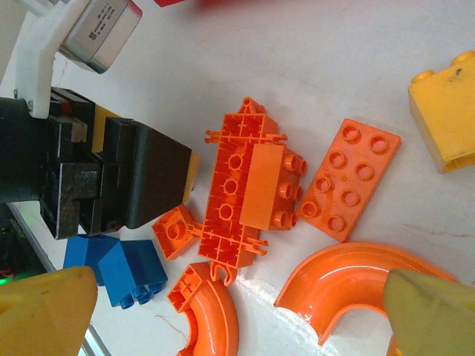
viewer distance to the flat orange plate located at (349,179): 0.16 metres
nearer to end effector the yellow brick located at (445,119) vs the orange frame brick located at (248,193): the orange frame brick
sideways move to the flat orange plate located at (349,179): 0.06 metres to the right
